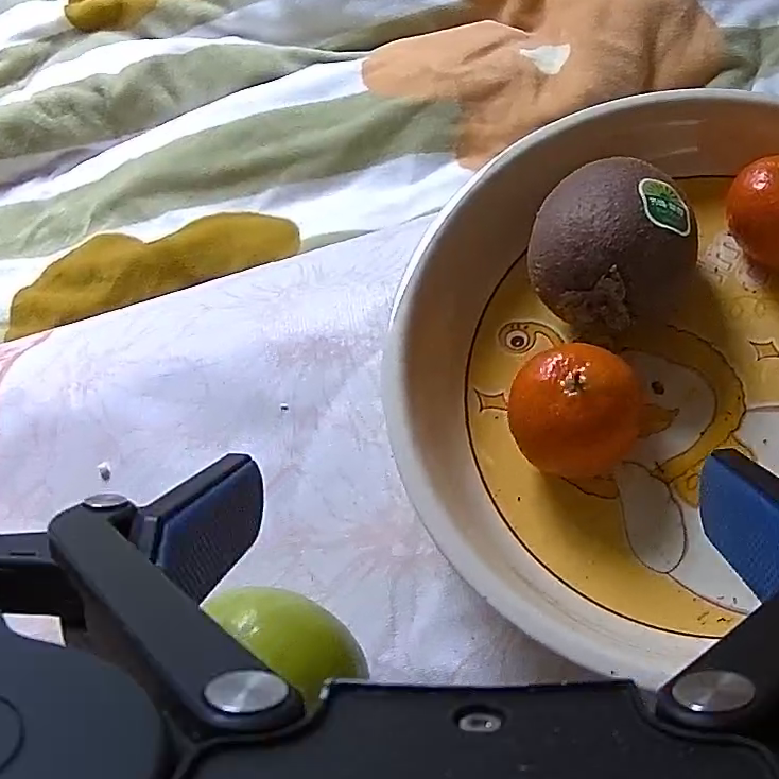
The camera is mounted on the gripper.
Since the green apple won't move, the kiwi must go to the left in the image to meet it.
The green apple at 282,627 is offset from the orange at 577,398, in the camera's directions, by 72 mm left, 50 mm down and 37 mm back.
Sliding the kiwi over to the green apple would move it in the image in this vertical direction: down.
